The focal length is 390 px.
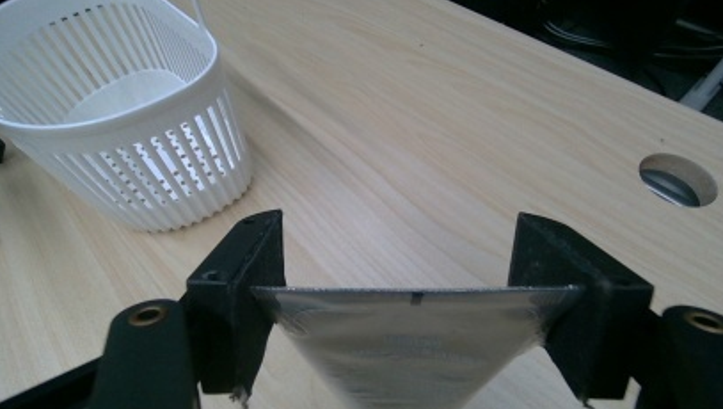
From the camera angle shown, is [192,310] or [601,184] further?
[601,184]

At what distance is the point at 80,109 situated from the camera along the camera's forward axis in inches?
11.42

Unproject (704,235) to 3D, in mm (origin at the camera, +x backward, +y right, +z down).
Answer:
(-247, 220, 20)

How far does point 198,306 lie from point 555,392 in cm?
19.7

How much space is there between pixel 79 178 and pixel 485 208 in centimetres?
24.4

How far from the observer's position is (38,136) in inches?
6.88

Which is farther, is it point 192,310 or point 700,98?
point 700,98

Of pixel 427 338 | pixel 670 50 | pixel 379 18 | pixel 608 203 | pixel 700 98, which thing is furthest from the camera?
pixel 670 50

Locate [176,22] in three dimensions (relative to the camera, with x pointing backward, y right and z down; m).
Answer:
(-0.238, -0.114, -0.113)

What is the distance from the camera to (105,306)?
0.750ft

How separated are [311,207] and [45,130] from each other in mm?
148

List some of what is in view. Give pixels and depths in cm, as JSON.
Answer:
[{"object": "silver pouch", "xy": [411, 349], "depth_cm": 7.3}]

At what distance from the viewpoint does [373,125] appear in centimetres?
31.4

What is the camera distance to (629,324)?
6.5 centimetres

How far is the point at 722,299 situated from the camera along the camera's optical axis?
0.222m

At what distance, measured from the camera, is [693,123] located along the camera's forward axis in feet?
1.006

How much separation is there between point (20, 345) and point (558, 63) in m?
0.454

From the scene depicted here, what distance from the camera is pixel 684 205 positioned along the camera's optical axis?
0.270m
